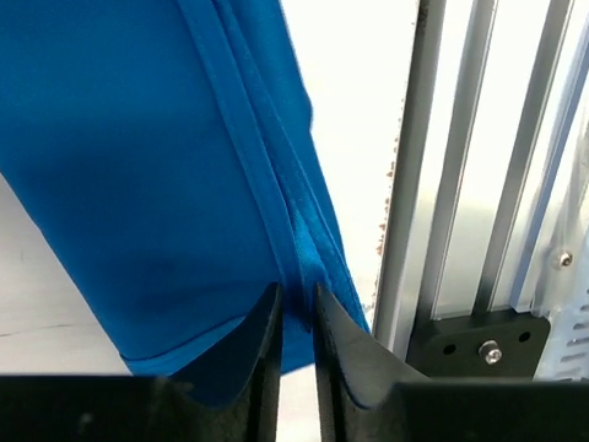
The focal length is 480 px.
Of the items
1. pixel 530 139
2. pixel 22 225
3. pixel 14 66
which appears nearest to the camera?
pixel 14 66

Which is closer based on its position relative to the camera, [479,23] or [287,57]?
[287,57]

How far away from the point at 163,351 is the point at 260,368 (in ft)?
0.294

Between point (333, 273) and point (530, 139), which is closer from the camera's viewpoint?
point (333, 273)

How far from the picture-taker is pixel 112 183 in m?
0.142

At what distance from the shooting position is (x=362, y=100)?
0.533ft

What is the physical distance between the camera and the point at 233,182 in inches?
5.75

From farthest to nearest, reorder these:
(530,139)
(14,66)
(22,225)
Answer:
1. (530,139)
2. (22,225)
3. (14,66)

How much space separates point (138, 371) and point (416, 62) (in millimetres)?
142

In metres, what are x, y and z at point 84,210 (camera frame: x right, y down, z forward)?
(-0.062, -0.003, 0.144)

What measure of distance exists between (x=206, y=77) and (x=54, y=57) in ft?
0.128

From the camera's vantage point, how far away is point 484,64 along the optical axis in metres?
0.167

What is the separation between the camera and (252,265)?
0.156 m

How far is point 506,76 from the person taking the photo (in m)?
0.171

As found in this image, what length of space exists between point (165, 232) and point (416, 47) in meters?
0.101

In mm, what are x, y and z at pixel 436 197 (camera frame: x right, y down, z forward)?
(56, -9, 188)

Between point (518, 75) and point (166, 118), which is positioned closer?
point (166, 118)

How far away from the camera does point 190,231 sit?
150 mm

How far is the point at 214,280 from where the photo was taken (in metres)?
0.156

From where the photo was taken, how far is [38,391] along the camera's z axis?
0.034 m

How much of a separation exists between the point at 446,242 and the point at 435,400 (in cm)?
17.5

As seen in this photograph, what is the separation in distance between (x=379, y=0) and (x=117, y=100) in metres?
0.084

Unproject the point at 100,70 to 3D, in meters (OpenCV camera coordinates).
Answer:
(-0.052, -0.040, 0.130)
